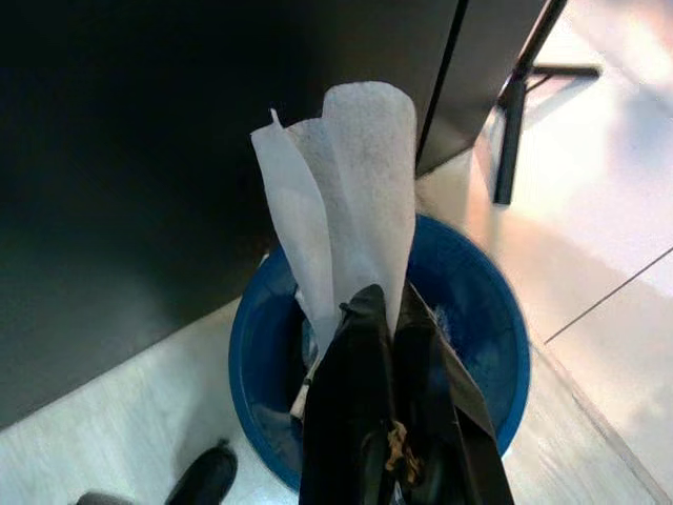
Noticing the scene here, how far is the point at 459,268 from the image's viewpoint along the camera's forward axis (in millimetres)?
477

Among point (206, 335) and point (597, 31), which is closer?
point (206, 335)

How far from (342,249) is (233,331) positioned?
0.300 m

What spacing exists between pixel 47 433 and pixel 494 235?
73.7 cm

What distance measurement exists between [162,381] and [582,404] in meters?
0.611

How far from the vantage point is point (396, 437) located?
0.208 feet

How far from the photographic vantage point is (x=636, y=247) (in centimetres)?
69.4

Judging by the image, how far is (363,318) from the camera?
81mm

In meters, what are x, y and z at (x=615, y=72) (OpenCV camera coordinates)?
(0.519, -0.326, 0.798)

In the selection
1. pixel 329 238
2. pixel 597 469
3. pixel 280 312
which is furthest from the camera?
pixel 597 469

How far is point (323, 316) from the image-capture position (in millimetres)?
117

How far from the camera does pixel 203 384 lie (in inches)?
24.86

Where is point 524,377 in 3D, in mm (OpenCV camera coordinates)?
(173, 121, 396)

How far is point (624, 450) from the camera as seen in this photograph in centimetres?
59.3

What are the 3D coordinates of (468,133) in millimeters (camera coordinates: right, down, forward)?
(213, -185, 695)

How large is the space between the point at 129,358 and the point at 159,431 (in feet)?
0.373

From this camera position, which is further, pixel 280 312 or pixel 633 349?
pixel 633 349

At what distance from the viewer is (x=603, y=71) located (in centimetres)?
79.8

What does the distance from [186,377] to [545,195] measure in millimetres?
648

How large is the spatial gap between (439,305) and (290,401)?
21.4 cm

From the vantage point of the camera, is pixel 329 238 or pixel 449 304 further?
pixel 449 304

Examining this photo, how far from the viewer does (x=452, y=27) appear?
0.410m

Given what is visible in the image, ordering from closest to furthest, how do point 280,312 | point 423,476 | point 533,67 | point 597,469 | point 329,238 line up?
point 423,476 < point 329,238 < point 280,312 < point 597,469 < point 533,67
